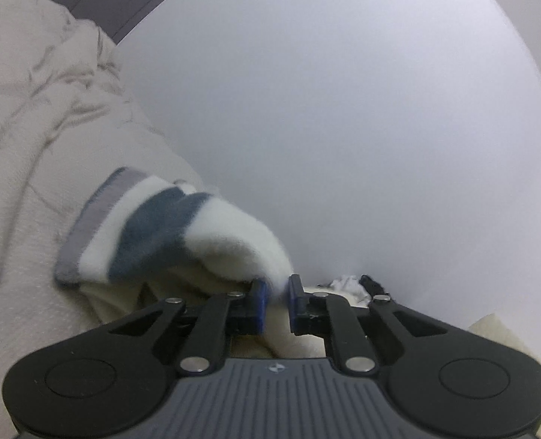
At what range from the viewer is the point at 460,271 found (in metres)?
1.391

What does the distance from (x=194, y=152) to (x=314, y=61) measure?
678mm

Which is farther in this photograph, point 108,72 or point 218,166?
point 218,166

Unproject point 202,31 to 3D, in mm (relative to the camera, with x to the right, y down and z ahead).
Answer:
(-318, -854, 1035)

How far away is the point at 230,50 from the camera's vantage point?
42.14 inches

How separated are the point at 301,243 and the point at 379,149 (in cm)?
59.5

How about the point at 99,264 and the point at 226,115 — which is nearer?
the point at 99,264

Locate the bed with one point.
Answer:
(24,191)

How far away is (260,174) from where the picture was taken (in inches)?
48.82

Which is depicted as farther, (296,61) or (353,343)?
(296,61)

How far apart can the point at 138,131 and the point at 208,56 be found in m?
0.809

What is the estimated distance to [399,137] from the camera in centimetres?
121.2

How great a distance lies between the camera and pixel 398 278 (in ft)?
4.695

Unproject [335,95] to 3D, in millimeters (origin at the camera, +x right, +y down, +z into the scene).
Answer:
(288, -562, 1148)

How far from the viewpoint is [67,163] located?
0.261 m

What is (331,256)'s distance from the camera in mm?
1374

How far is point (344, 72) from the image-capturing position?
1.114 m

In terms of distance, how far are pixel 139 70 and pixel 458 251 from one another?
1.998 metres
